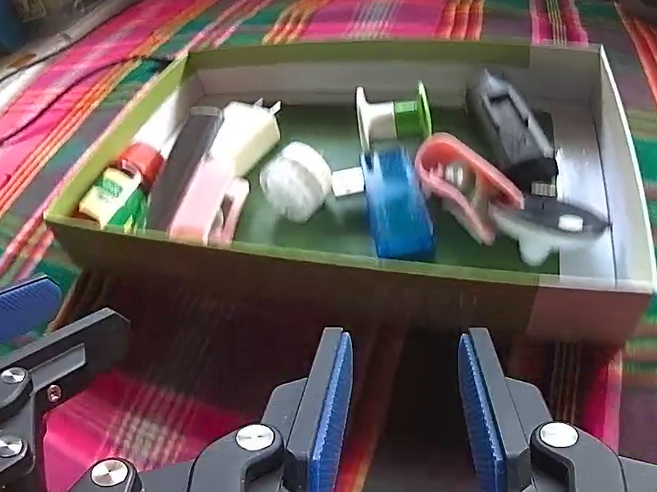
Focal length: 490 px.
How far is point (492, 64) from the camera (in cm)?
24.0
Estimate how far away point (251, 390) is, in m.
0.156
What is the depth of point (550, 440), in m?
0.075
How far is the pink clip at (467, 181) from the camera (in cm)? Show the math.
Actual size ~ 2.4 cm
Opposite edges: (444, 206), (487, 161)
Apparent size = sqrt((487 - 444)**2 + (206 - 161)**2) = 62 px
Distance = focal length * actual size / apparent size = 490 * 2.4 / 62 = 19.0 cm
